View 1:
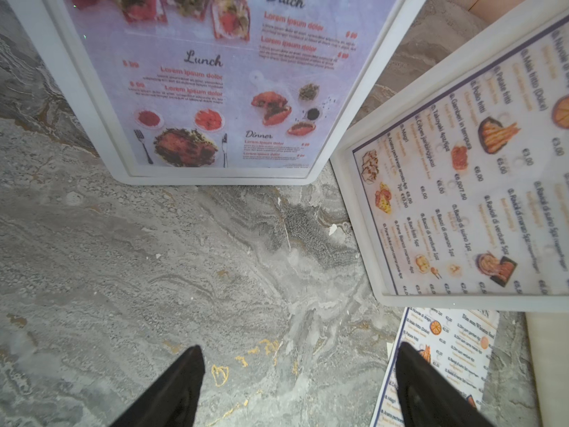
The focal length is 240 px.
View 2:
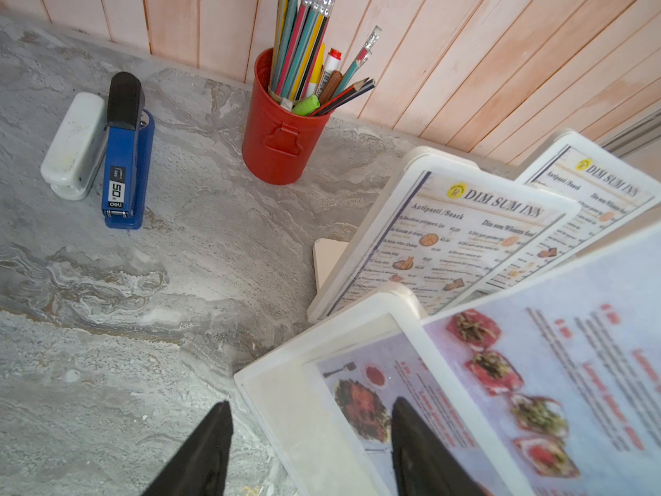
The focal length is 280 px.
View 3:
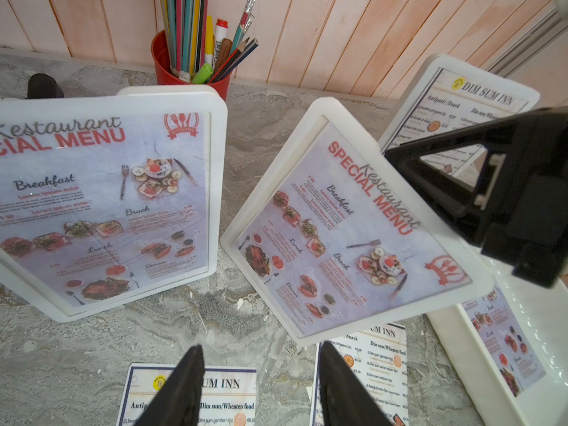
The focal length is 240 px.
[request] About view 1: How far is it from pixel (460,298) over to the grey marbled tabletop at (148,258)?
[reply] 24.3 centimetres
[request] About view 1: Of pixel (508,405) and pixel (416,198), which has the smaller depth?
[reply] pixel (416,198)
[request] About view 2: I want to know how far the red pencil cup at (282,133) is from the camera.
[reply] 29.6 centimetres
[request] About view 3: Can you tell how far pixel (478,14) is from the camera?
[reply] 50.5 centimetres
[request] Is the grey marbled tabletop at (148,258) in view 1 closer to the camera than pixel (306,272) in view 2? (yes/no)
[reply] yes
